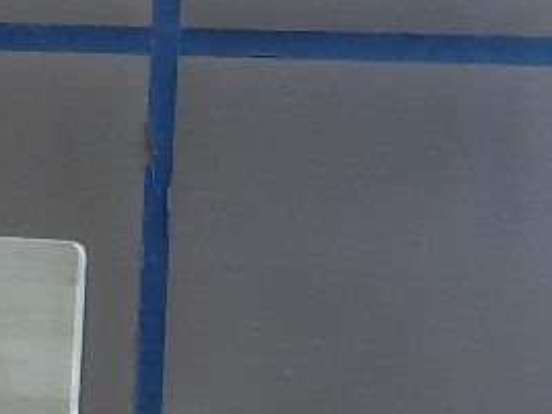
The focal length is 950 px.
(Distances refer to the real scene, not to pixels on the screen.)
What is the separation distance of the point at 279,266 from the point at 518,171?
9.2 centimetres

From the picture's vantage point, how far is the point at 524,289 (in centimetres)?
35.2

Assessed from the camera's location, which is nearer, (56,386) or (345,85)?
(56,386)

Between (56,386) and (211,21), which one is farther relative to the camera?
(211,21)

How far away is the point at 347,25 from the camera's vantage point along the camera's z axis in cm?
35.7

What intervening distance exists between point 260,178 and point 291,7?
6.3 cm

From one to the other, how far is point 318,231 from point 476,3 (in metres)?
0.100

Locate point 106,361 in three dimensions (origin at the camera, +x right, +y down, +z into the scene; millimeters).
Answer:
(-62, 56, 340)

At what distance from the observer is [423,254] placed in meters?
0.351

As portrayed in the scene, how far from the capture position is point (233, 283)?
1.136ft

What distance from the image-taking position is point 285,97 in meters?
0.353

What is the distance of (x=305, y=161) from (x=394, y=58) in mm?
49

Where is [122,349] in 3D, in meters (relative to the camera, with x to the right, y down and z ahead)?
(-0.056, 0.052, 0.341)

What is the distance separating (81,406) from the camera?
338 millimetres

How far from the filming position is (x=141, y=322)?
343 mm

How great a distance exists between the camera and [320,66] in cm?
35.5

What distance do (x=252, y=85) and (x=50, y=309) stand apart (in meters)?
0.110

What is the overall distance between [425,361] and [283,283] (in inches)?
2.30

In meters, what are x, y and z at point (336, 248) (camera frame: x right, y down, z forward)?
(0.022, 0.015, 0.349)

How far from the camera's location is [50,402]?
326 mm

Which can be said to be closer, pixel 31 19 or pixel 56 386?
pixel 56 386
